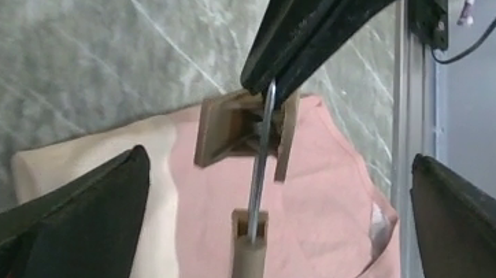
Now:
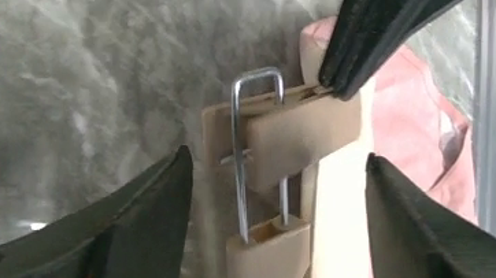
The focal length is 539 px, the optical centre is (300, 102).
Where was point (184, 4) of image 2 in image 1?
[85, 89]
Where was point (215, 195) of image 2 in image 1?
out of view
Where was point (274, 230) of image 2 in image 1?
moved
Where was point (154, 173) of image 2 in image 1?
on the gripper
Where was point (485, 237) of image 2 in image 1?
on the gripper
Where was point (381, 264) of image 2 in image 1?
on the gripper
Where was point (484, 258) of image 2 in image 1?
on the gripper
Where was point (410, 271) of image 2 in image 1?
on the gripper
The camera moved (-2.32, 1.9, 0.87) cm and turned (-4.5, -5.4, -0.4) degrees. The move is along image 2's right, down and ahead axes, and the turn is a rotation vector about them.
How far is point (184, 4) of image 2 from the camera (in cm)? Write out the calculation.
In image 1: (85, 89)
Lens distortion: small
Corrected for the turn = (85, 89) rotated by (4.5, 5.4, 0.4) degrees = (141, 46)
Parallax in x = 141 - 184 = -43 px
Pixels from centre = 141 - 300 = -159 px
Depth = (focal length * move right - pixels from centre * move ahead) / parallax = (539 * (-2.32) - (-159) * 0.87) / (-43) = (-1250.48 - (-138.33)) / (-43) = -1112.15 / (-43) = 25.9 cm
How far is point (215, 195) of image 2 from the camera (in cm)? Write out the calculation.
In image 1: out of view, so can't triangulate
Depth by eye ≈ 25.4 cm
